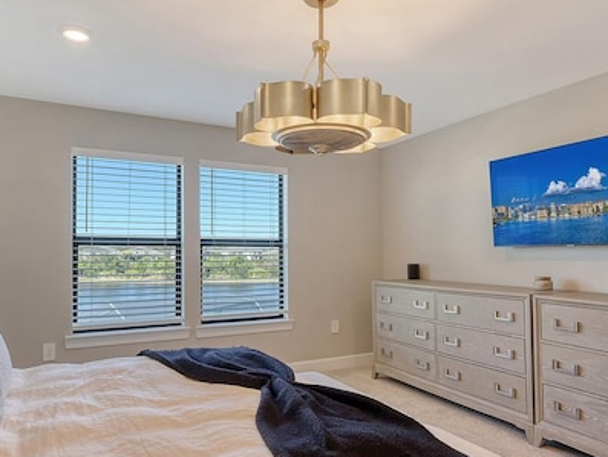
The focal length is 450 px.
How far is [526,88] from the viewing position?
3.30m

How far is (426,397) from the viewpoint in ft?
12.2

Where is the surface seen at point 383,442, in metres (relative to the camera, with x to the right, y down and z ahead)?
(0.23, 0.62, 1.30)

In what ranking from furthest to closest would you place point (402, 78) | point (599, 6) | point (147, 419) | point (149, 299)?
point (149, 299) > point (402, 78) > point (599, 6) > point (147, 419)

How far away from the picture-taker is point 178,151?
3925mm

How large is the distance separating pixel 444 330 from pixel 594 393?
112cm

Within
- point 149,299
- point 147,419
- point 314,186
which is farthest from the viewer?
point 314,186

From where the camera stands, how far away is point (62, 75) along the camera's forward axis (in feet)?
9.76

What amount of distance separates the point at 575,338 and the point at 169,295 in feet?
9.88

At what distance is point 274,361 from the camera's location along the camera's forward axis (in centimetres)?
214

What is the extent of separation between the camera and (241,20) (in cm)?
230

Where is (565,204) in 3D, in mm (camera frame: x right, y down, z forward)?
(1804, -160, 3146)

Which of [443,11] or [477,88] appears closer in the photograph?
[443,11]

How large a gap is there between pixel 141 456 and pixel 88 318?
2.67 meters

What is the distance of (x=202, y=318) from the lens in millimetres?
3941

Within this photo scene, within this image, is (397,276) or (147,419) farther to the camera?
(397,276)

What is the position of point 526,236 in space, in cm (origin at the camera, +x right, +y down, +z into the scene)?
(167, 7, 343)

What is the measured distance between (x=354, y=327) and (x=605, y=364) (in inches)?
98.1

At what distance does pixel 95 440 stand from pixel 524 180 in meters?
3.25

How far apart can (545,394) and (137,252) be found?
10.4 ft

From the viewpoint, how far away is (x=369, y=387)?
396cm

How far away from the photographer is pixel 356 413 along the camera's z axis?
5.20 feet
